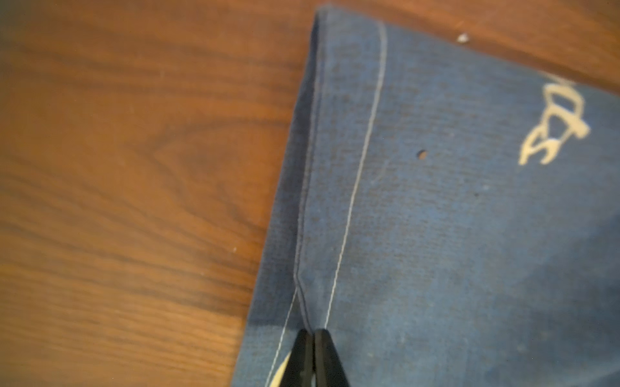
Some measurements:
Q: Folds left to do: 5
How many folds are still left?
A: There are 5 folds left to do.
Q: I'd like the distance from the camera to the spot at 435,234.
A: Approximately 8.8 cm.
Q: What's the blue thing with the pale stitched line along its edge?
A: It's a piece of folded cloth.
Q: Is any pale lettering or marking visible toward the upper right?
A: Yes, there is.
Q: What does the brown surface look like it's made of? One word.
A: Wood
